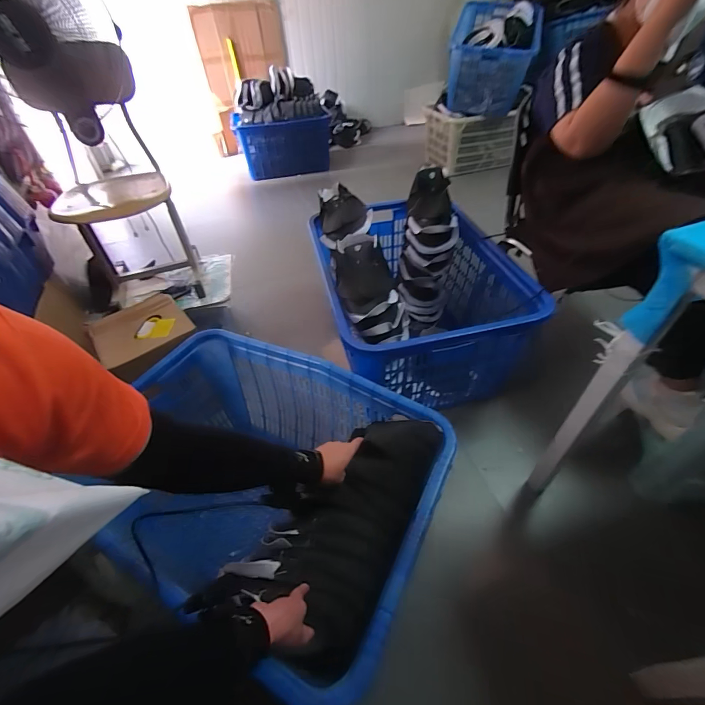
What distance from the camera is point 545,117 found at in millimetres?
1013

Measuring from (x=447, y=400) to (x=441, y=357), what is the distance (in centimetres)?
30.7

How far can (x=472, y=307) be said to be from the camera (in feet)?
4.526

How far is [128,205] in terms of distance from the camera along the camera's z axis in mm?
1102

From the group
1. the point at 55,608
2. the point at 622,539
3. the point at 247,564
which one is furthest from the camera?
the point at 622,539

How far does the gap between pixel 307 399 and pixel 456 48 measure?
7.891ft

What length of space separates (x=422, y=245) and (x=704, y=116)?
78.8 cm

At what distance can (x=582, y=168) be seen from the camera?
95.2cm

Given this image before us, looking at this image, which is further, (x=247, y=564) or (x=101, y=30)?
(x=101, y=30)

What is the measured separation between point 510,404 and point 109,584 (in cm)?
116.4

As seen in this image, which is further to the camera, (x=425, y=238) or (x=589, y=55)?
(x=425, y=238)

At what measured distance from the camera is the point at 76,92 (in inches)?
42.54

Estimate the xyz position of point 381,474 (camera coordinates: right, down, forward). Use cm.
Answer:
(5.9, 24.7, 72.3)

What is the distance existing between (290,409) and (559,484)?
83.0cm

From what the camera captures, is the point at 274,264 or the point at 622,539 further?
the point at 274,264

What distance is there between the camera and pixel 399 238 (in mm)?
1567

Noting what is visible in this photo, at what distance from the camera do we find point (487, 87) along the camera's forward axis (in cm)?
226.5

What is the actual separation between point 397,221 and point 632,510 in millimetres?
1264

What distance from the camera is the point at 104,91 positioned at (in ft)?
3.656

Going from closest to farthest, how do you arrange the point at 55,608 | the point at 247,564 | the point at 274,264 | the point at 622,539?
the point at 55,608 → the point at 247,564 → the point at 622,539 → the point at 274,264

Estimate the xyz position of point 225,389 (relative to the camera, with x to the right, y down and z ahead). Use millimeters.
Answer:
(-387, 112, 1084)

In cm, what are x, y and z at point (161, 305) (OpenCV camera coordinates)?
(-61.0, -15.0, 113.8)

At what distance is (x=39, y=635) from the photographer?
385 millimetres
